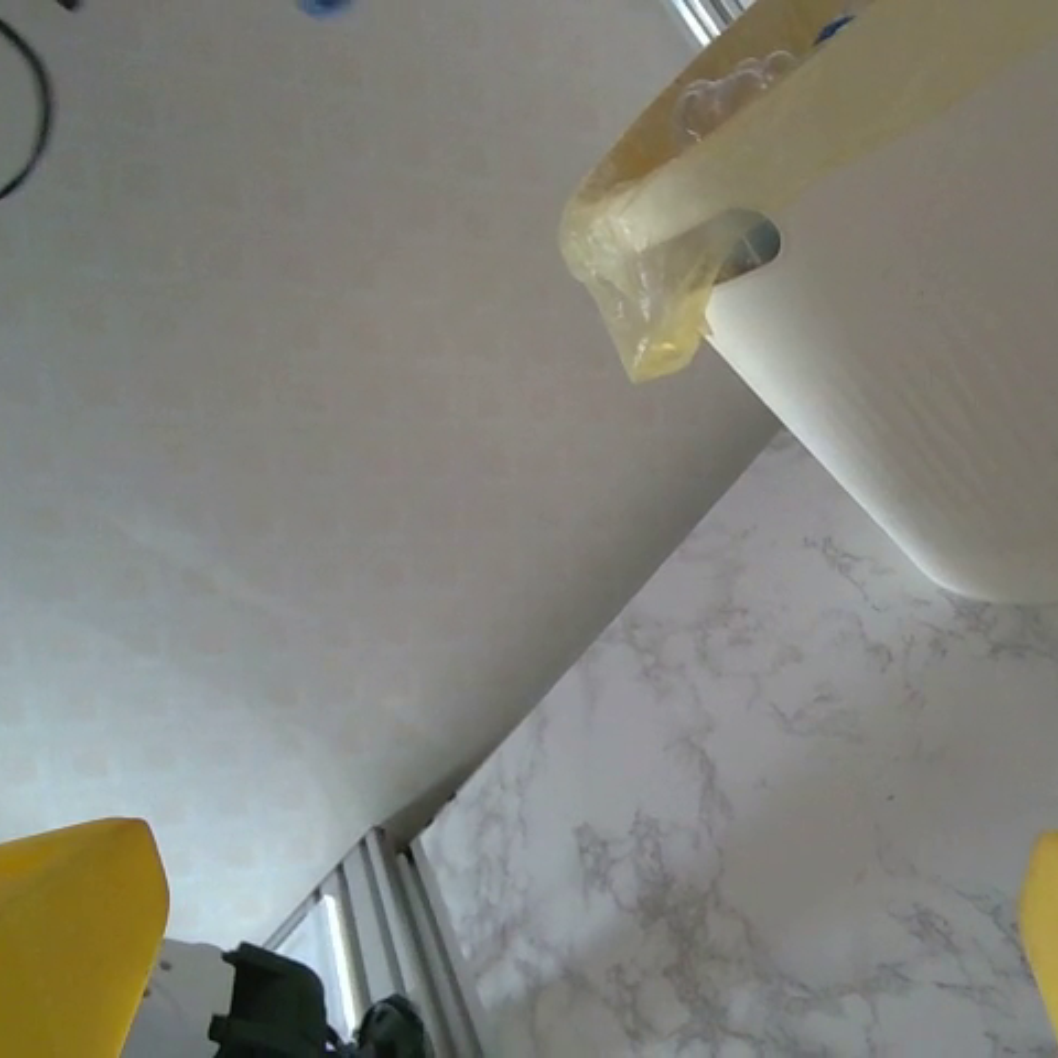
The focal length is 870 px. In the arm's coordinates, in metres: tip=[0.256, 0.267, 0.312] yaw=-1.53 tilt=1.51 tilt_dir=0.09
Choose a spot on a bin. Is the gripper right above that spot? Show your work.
Bin: at (1028, 353)
Spot straight below the gripper: below the image
Gap right in the image ≈ 0.117 m
Gap up in the image ≈ 0.278 m
Image right, in the arm's axes = (cos(yaw), sin(yaw)) = (cos(-1.53), sin(-1.53)) = (0.041, -0.999)
Image up, in the arm's axes = (-sin(yaw), cos(yaw)) = (0.999, 0.041)
Move = gap right * image right + gap up * image up = 0.117 * (0.041, -0.999) + 0.278 * (0.999, 0.041) = (0.283, -0.105) m
Target = tip + move = (0.256, 0.267) + (0.283, -0.105) = (0.539, 0.162) m
Distance to move = sqrt(0.283^2 + (-0.105)^2) = 0.302 m
Lined up (within 0.02 m)? 0.302 >= 0.02, so no
